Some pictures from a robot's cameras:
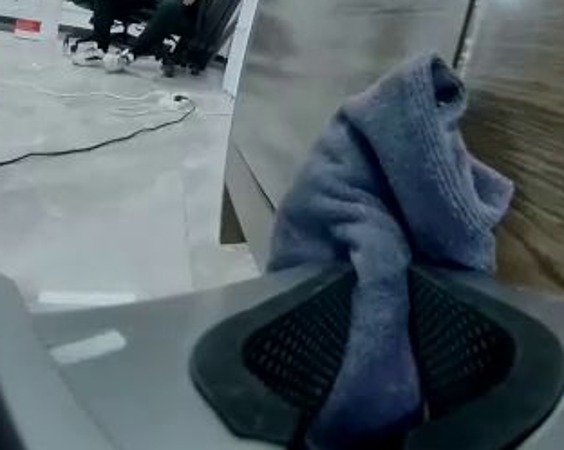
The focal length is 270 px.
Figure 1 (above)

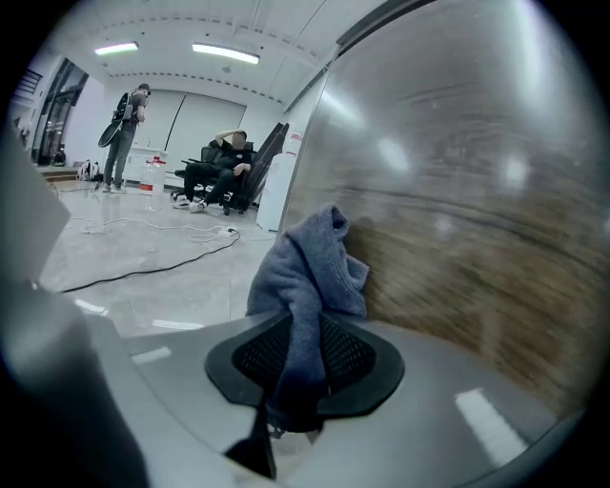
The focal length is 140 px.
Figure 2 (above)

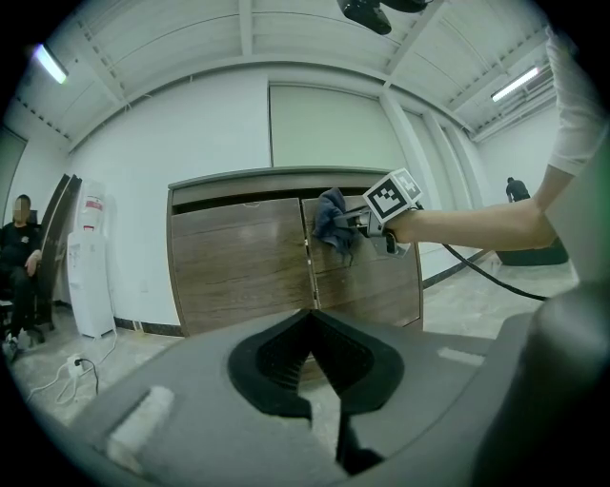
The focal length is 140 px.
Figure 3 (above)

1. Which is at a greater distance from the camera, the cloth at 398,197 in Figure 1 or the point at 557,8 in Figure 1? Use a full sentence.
For the cloth at 398,197 in Figure 1 versus the point at 557,8 in Figure 1, the deeper object is the cloth at 398,197 in Figure 1.
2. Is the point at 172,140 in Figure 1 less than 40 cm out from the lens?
No.
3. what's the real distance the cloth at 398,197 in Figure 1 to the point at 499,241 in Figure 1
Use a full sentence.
The estimated distance from the point at 499,241 in Figure 1 to the cloth at 398,197 in Figure 1 is 4.4 cm.
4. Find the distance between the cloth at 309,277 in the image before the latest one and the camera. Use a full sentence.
The range from the camera to the cloth at 309,277 in the image before the latest one is 10.6 cm.
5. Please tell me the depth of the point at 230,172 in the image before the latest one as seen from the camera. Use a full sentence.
The image puts the point at 230,172 in the image before the latest one at a depth of 136.1 cm.
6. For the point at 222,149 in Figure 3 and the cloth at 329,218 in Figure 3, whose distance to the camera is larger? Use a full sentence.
As for the point at 222,149 in Figure 3 and the cloth at 329,218 in Figure 3, the farther away is the point at 222,149 in Figure 3.
